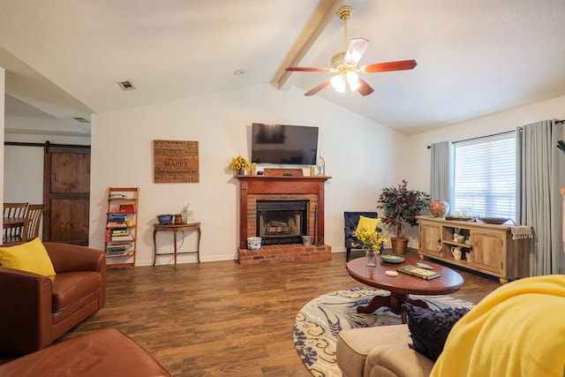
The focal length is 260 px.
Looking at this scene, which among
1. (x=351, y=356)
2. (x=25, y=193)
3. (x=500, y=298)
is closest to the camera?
(x=500, y=298)

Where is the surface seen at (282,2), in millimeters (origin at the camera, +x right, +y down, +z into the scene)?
(4, -1767, 2445)

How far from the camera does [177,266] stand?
13.6ft

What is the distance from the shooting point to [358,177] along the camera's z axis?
5.31m

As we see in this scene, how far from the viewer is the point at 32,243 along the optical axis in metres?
2.34

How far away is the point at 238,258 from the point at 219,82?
114 inches

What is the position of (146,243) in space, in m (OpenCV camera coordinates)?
(-2.24, 0.90, 4.23)

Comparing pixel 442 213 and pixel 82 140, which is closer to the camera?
pixel 442 213

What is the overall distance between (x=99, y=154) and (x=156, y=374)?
403 centimetres

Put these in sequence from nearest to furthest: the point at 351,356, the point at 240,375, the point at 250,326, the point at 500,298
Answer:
the point at 500,298
the point at 351,356
the point at 240,375
the point at 250,326

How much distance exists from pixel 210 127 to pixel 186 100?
60cm

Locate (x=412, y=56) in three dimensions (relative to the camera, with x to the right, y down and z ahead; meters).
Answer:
(1.65, -1.67, 3.27)

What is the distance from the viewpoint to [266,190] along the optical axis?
15.2ft

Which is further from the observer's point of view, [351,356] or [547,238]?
[547,238]

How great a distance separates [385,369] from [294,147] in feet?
13.3

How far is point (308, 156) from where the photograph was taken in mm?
4914

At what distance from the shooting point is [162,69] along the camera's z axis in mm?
3209

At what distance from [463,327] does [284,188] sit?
13.3 ft

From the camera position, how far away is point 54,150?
18.0 ft

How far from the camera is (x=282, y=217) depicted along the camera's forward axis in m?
5.01

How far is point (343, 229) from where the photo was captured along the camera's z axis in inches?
203

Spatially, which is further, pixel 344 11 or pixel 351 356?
pixel 344 11

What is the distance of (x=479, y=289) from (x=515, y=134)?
2.25 metres
